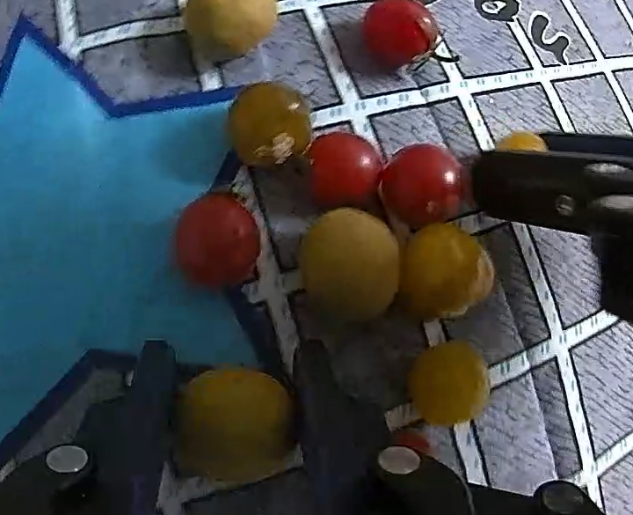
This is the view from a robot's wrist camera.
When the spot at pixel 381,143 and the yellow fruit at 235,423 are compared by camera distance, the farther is the spot at pixel 381,143.
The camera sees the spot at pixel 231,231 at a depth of 12 cm.
